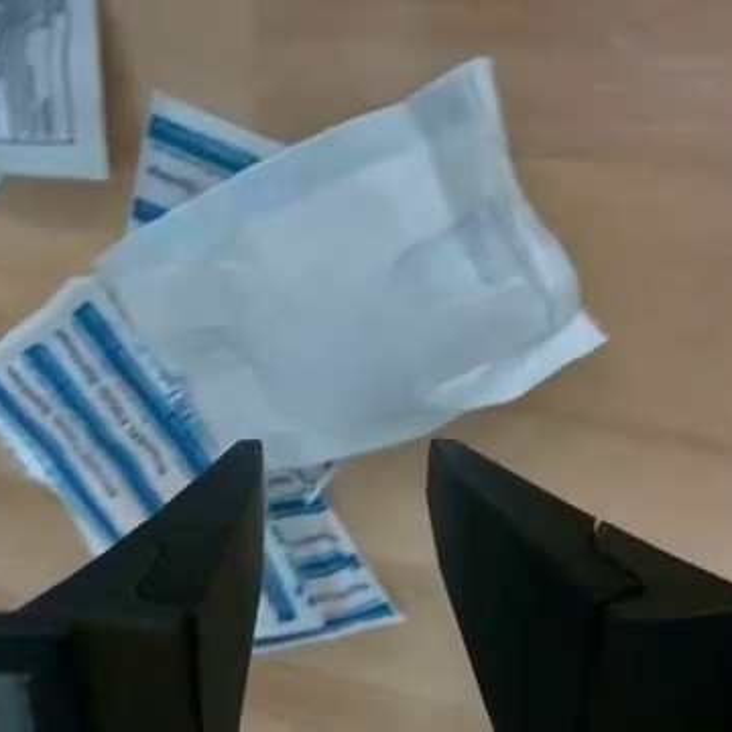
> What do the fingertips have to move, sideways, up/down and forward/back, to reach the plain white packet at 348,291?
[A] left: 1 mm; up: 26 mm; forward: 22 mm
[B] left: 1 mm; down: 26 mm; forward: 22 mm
[A] left: 1 mm; up: 26 mm; forward: 22 mm
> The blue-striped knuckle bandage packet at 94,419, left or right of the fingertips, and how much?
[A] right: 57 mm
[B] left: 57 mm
[B] left: 57 mm
